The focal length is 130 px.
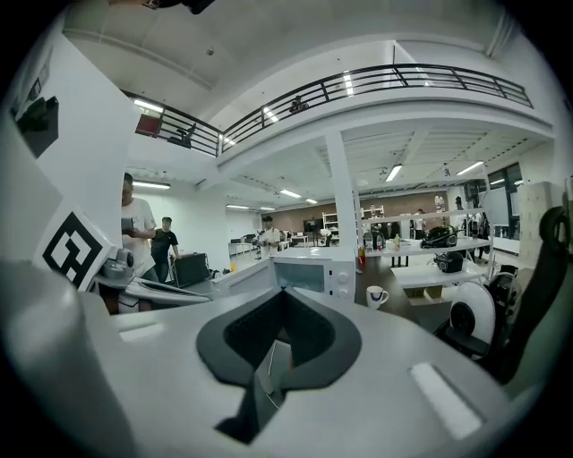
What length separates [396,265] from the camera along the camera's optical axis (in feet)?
9.859

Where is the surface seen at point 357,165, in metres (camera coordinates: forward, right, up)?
(2.908, 1.740, 1.461)

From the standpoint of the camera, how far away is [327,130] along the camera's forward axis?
4.886ft

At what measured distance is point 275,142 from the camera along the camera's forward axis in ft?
6.140

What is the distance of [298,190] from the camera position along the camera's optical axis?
4.751 metres

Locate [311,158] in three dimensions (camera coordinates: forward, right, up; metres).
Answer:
(2.620, 0.521, 1.378)

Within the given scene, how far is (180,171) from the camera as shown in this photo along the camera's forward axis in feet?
6.914

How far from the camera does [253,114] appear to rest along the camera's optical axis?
2234 millimetres

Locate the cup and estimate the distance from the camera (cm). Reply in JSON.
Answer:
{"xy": [377, 295], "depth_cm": 46.9}

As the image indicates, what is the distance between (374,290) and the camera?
0.493 meters

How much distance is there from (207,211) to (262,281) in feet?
12.035

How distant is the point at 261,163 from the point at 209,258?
297.1 cm

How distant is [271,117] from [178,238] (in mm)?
3363

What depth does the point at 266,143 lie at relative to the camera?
1.950m

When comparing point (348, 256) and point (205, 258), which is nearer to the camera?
point (348, 256)

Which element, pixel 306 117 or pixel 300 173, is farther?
pixel 300 173

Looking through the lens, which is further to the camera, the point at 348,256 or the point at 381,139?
the point at 381,139

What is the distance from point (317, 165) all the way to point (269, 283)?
2.971 metres
